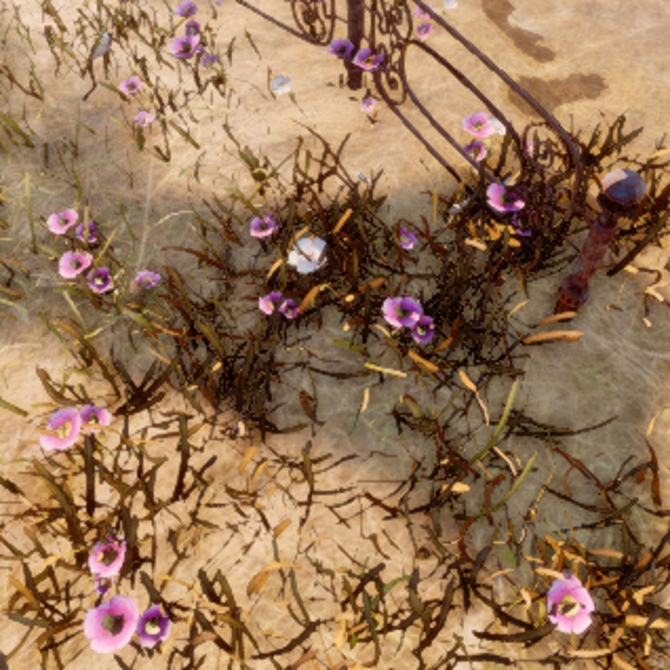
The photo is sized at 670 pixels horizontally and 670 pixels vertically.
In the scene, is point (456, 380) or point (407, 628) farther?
point (456, 380)

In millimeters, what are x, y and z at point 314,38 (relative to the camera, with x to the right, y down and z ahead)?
(-130, -1927, 4148)

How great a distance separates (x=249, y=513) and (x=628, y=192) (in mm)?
1985

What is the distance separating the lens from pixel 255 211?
3.18 metres

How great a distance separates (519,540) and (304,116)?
2.54m

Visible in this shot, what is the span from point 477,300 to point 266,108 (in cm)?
184

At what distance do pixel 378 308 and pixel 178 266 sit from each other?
1.10 meters

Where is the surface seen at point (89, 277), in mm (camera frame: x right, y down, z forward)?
(-1201, -300, 3288)

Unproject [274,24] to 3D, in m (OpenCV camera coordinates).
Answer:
(-0.43, -2.21, 4.53)

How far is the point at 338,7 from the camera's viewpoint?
4628 millimetres

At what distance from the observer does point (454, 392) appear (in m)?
2.95

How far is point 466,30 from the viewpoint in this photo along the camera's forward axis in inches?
177

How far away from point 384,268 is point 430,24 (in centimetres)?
183

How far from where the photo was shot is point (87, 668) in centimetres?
274

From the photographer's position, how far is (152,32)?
162 inches

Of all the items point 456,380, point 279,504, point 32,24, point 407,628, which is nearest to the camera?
point 407,628

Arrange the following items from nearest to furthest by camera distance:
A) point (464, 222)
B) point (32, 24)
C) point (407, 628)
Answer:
point (407, 628) < point (464, 222) < point (32, 24)

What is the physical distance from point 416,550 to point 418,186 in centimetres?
199

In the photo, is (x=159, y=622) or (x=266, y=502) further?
(x=266, y=502)

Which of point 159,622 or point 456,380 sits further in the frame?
point 456,380

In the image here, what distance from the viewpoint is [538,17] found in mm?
4561

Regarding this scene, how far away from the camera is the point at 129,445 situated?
284 cm

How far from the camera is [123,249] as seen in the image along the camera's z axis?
3.68 m
